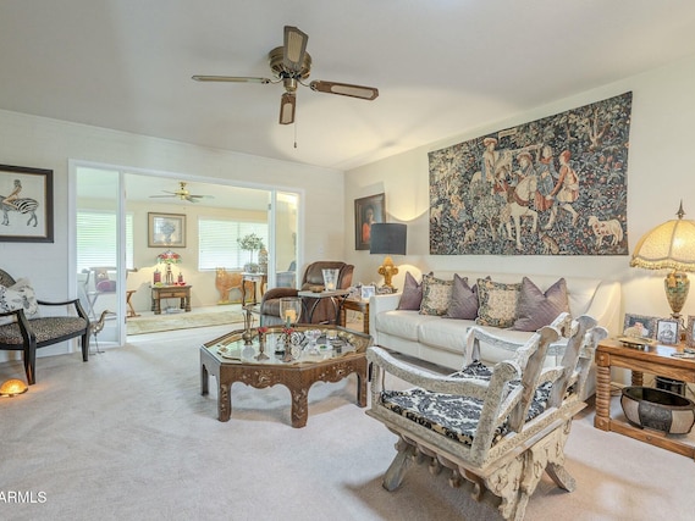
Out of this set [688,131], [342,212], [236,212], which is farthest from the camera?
[236,212]

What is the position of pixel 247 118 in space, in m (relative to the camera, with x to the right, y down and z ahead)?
(-1.01, -1.44, 3.61)

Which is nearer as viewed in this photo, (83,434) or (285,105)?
(83,434)

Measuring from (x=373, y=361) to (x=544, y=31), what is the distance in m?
2.24

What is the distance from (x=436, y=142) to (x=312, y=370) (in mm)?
3188

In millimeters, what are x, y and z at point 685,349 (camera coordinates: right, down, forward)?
(2026, 534, 2114)

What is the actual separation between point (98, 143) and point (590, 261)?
5065mm

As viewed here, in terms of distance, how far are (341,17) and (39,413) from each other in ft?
10.4

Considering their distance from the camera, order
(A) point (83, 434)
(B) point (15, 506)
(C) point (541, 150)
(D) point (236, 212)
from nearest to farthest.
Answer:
(B) point (15, 506)
(A) point (83, 434)
(C) point (541, 150)
(D) point (236, 212)

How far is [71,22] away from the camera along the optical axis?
2.11 metres

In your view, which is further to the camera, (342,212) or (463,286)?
(342,212)

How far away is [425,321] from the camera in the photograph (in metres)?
3.28

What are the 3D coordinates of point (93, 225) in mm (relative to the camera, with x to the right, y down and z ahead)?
(-2930, -408, 4114)

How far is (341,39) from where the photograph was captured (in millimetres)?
2280

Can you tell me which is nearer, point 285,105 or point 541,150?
point 285,105

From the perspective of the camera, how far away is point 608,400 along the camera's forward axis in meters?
2.25

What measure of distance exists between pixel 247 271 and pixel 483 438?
7.27 meters

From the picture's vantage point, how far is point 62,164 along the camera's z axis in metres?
3.76

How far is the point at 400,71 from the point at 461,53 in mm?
453

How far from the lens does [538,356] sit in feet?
3.94

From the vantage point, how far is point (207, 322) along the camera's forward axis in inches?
222

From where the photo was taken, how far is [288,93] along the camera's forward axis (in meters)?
2.50

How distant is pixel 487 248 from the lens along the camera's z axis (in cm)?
371
